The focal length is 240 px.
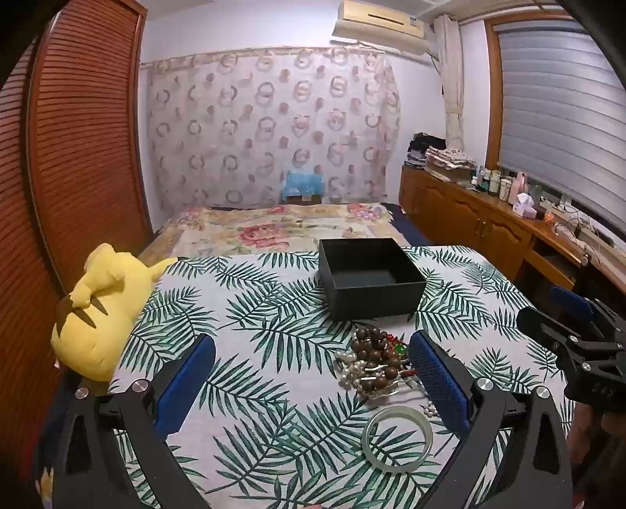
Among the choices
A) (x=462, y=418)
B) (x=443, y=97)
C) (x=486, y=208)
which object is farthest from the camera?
(x=443, y=97)

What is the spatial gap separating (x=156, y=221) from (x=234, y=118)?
4.136ft

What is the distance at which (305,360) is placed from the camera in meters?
0.26

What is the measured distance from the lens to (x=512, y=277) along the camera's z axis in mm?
1015

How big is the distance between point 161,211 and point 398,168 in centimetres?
238.7

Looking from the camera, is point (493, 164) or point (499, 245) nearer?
point (499, 245)

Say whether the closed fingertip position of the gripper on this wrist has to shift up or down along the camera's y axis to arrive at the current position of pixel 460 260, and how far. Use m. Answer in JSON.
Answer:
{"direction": "up", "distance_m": 0.049}

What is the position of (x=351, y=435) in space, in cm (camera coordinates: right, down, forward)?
(3.6, 15.8, 18.3)

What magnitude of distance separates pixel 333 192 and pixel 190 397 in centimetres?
223.5

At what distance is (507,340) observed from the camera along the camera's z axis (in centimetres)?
26.2

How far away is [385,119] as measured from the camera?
1846 millimetres

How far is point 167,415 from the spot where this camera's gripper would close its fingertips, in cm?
8.8

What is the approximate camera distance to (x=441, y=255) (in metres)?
0.47

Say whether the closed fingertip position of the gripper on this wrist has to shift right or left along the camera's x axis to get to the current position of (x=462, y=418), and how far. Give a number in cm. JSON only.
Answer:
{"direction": "right", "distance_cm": 4.8}

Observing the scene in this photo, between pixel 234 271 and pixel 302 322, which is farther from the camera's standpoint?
pixel 234 271

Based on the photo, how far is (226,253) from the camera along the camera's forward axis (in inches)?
40.40

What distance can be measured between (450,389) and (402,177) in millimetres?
2464

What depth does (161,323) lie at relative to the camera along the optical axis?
0.942ft

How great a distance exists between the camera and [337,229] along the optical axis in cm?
126.6

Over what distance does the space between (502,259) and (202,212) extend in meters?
1.83

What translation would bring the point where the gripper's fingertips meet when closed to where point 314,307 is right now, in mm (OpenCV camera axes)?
(3, 23, 204)

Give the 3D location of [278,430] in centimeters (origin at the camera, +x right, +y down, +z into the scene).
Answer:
(-3.2, 15.4, 18.6)

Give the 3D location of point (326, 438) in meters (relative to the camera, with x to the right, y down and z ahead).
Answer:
(0.013, 0.158, 0.181)

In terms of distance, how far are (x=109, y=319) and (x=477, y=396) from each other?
68.0 centimetres

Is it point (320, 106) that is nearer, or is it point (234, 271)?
point (234, 271)

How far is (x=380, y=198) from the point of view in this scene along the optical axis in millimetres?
2226

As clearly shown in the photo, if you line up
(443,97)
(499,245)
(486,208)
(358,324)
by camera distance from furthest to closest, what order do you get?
(443,97), (486,208), (499,245), (358,324)
